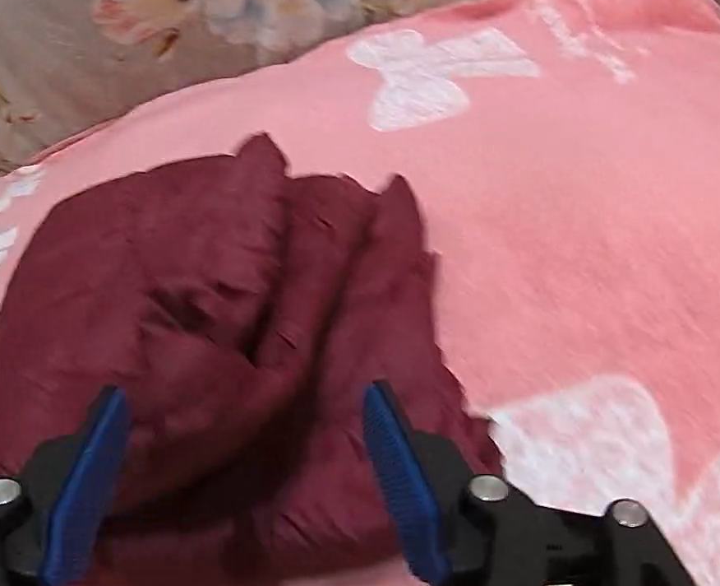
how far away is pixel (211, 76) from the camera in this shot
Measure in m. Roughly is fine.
Roughly 0.68 m
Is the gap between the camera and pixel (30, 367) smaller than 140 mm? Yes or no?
No
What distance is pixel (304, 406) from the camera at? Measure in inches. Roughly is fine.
Roughly 8 in
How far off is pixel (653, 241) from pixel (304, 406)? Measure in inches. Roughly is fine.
Roughly 10 in
